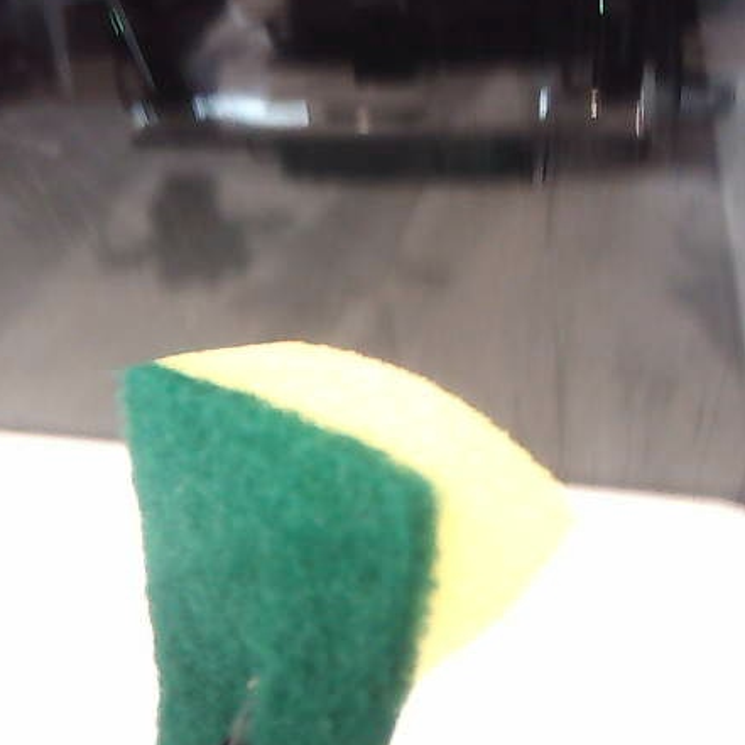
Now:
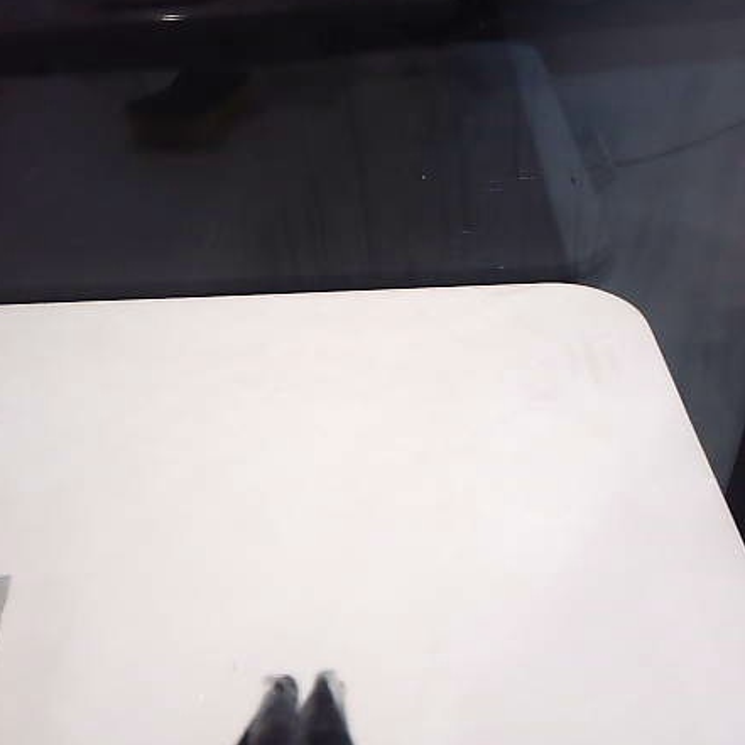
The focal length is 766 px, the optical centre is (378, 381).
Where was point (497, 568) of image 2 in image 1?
out of view
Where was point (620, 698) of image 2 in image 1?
out of view
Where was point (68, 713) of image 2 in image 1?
out of view
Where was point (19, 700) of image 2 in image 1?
out of view
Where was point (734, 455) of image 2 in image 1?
out of view
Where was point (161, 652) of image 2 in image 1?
out of view
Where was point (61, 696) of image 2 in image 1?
out of view
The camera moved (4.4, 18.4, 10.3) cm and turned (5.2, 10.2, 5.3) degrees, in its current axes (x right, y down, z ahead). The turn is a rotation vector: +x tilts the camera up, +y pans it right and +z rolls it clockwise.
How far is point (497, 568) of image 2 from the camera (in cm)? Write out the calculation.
In image 1: out of view, so can't triangulate
Estimated depth: about 29.9 cm
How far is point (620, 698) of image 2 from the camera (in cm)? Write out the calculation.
In image 1: out of view, so can't triangulate
Estimated depth: about 25.5 cm
